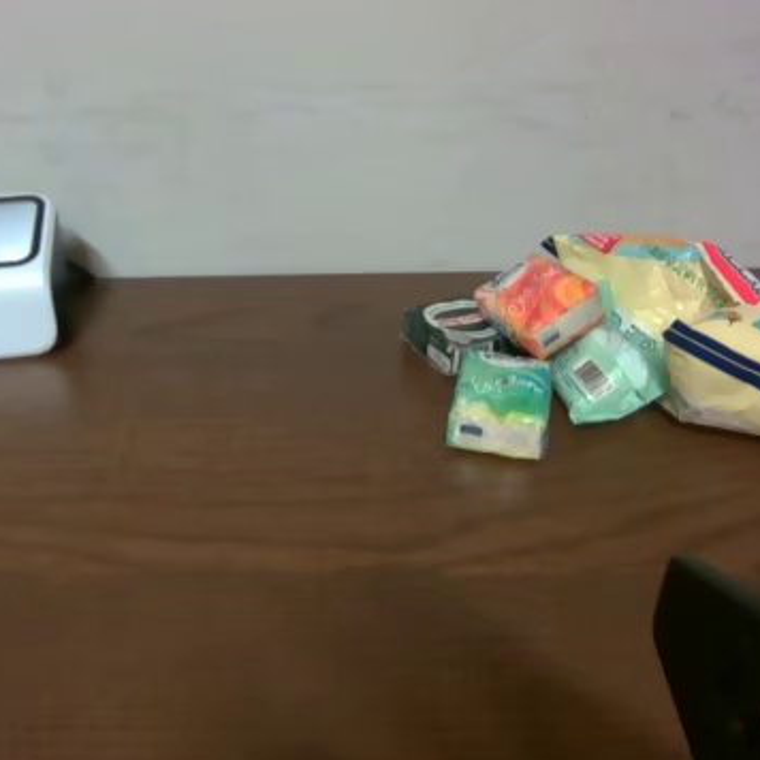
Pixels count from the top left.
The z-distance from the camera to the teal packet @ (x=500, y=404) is 15.1 in.
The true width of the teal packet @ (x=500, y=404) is 1.9 in.
